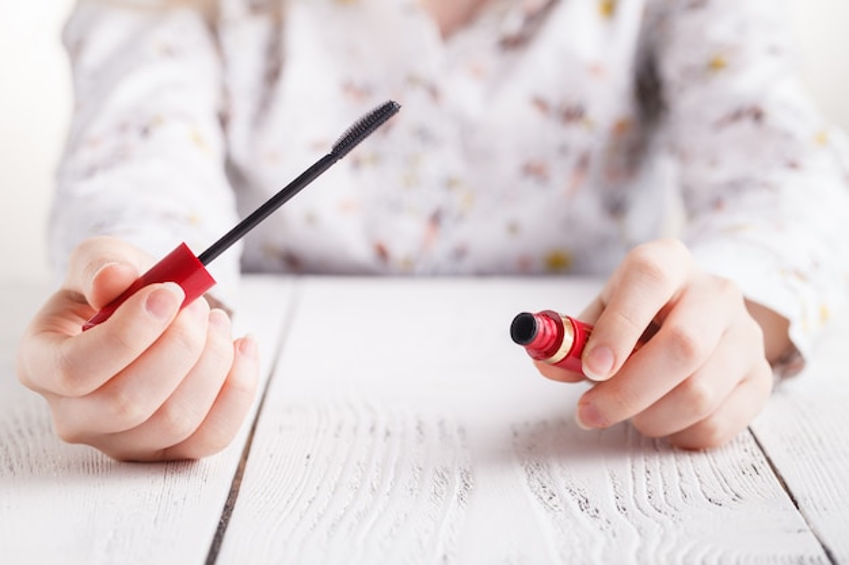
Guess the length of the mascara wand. approximately 12.5 cm
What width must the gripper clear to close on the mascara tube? approximately 1.6 cm
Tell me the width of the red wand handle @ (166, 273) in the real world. approximately 1.6 cm
